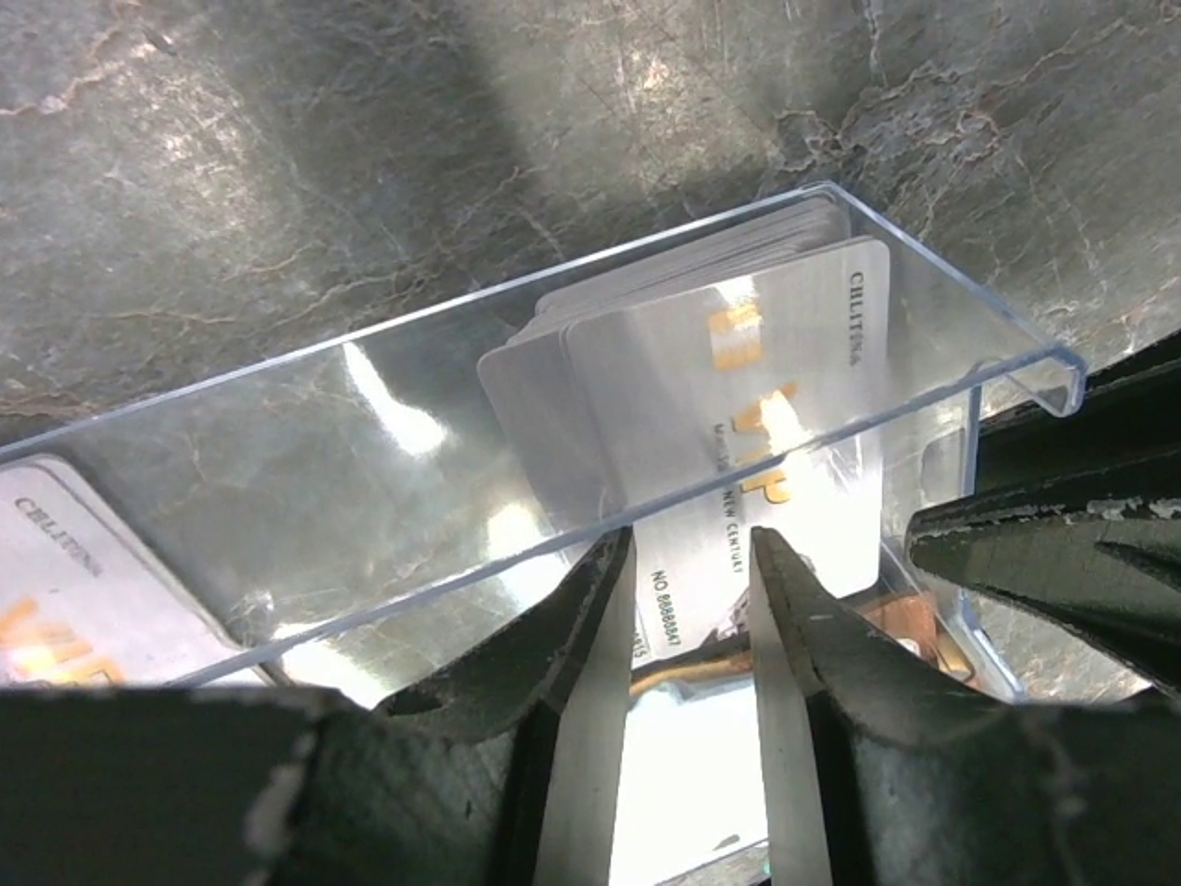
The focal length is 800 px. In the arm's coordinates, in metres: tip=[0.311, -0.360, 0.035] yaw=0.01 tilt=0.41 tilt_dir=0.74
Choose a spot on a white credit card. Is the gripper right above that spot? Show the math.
White credit card: pixel (45, 598)
Where the gripper would land: (675, 512)
Error right in the image ≈ -0.111 m
Error up in the image ≈ 0.000 m
Image right, in the arm's axes = (cos(yaw), sin(yaw)) = (cos(0.01), sin(0.01)) = (1.000, 0.010)
Image up, in the arm's axes = (-sin(yaw), cos(yaw)) = (-0.010, 1.000)
Move = error right · image right + error up · image up = -0.111 · (1.000, 0.010) + 0.000 · (-0.010, 1.000) = (-0.111, -0.001) m
New position = tip + move = (0.311, -0.360) + (-0.111, -0.001) = (0.200, -0.361) m
Length of the move = √((-0.111)² + (-0.001)²) = 0.111 m
Lined up (within 0.02 m)? 0.111 ≥ 0.02, so no
